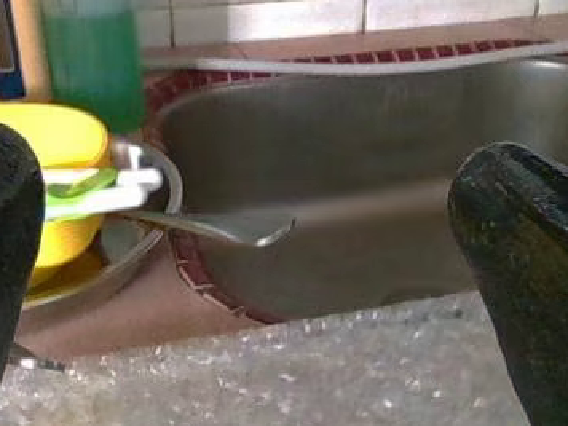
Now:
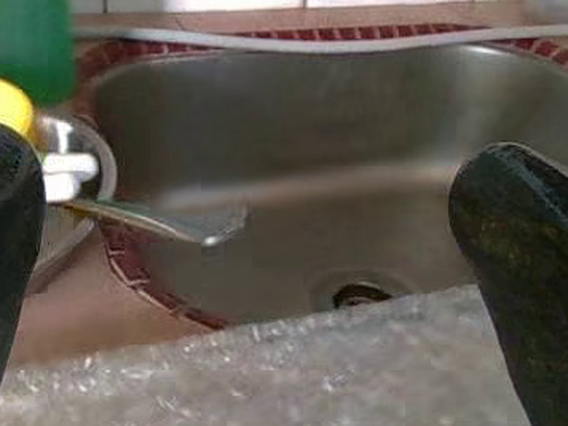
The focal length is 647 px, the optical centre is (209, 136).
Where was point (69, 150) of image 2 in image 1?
[139, 169]
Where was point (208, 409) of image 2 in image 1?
[262, 389]
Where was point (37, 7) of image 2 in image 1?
[110, 45]
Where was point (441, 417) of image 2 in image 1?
[475, 399]
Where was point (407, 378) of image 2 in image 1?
[445, 366]
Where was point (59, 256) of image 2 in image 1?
[130, 263]
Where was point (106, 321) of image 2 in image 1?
[175, 320]
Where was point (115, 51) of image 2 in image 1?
[182, 82]
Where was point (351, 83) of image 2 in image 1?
[412, 103]
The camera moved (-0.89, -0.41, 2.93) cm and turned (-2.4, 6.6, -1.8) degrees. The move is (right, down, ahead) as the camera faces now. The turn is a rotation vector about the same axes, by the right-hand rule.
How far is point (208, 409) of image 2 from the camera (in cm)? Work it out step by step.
Same point in image 1: (262, 389)
Lens distortion: small
With the camera's turn undone = (262, 389) rotated by (2.4, -6.6, 1.8) degrees = (180, 358)
Shift in y = 358 − 409 = -51 px
Pixels from centre = 358 − 136 = 222 px
Depth = (focal length × move down − pixels from centre × move ahead) ÷ shift = (647 × (-0.41) − 222 × 2.93) ÷ (-51) = (-265.27 − 650.46) ÷ (-51) = -915.73 ÷ (-51) = 18.0 cm
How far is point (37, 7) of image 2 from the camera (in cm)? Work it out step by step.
Same point in image 1: (110, 45)
Lens distortion: small
With the camera's turn undone = (110, 45) rotated by (2.4, -6.6, 1.8) degrees = (34, 10)
Shift in x = 34 − 37 = -3 px, too small to triangulate
Depth ≈ 36.2 cm
